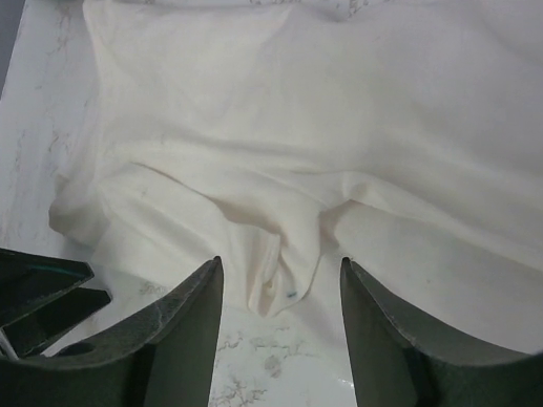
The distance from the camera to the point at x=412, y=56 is 217 mm.
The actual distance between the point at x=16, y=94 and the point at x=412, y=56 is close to 486 mm.
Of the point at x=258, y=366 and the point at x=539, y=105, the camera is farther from the point at x=258, y=366.
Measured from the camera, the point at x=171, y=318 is 93 mm away.
